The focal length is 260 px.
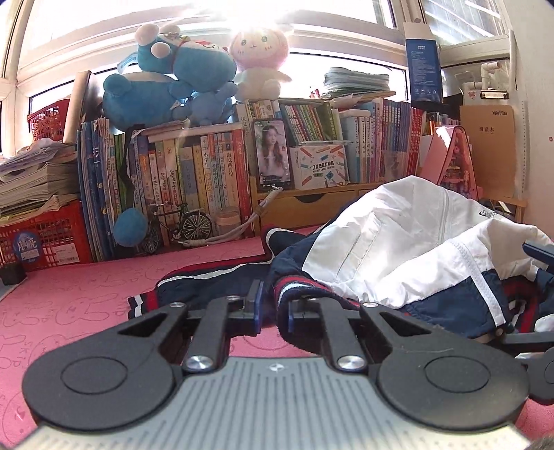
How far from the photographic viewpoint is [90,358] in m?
0.05

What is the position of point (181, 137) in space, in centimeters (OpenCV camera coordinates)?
(-20.0, -17.9, 49.5)

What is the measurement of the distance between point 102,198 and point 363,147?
0.61 meters

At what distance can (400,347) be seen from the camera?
0.196 ft

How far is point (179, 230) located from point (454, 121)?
817 millimetres

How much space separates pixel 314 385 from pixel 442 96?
2.714 feet

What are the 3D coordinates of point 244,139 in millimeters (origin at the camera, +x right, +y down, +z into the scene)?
(-71, -189, 558)

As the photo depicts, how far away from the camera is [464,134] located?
458mm

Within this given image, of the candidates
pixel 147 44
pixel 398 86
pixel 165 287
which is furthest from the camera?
pixel 398 86

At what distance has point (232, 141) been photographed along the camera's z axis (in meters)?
0.52

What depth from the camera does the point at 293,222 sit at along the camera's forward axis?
0.56 m

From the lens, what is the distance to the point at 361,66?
2.324 feet

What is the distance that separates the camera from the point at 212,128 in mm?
498

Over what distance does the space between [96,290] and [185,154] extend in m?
0.33

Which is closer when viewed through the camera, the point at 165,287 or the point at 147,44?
the point at 165,287

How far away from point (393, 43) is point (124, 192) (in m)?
0.95

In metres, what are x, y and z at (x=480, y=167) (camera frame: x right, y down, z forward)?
(0.592, -0.161, 0.558)

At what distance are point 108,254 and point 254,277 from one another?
1.118 ft

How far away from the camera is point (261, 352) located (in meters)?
0.22

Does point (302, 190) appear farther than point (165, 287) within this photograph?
Yes

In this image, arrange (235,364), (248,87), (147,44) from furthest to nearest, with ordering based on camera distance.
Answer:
(248,87) > (147,44) > (235,364)

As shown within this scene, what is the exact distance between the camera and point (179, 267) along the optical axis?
0.42 meters

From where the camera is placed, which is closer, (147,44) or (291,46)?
(147,44)
